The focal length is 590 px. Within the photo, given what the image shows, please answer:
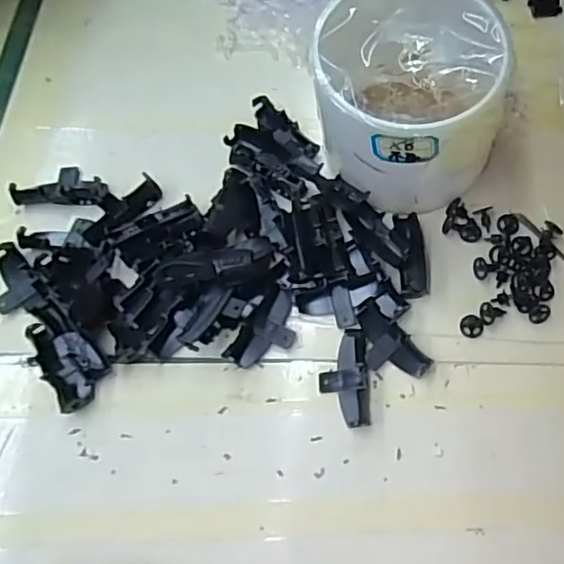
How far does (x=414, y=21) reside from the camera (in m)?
0.246

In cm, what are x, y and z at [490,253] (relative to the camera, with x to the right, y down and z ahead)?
(10.3, -1.4, 27.6)

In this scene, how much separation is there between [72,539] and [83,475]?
24 mm

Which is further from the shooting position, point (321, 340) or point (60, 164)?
point (60, 164)

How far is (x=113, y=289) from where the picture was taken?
0.994ft

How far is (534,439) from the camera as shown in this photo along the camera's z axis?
0.246m

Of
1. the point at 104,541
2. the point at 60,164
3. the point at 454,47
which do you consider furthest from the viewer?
the point at 60,164

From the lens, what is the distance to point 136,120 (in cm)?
33.6

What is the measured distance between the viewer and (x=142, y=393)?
28.4cm

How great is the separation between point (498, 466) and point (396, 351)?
0.066 m

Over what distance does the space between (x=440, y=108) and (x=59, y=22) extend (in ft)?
0.795

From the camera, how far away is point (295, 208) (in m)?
0.299

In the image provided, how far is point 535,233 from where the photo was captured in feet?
0.898

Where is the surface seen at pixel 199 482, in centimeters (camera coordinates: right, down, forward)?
(-3.1, 8.3, 26.6)

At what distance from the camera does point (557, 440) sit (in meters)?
0.244

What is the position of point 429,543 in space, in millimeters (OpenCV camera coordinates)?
(62, 107, 240)

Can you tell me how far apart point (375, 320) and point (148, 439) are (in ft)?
0.360

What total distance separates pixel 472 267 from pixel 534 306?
0.117 feet

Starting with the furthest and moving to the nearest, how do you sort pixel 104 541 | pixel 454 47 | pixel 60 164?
1. pixel 60 164
2. pixel 104 541
3. pixel 454 47

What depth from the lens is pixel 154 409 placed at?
11.04 inches

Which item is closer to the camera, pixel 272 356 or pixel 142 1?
pixel 272 356

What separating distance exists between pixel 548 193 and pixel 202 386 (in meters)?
0.193

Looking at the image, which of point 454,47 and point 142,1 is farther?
point 142,1
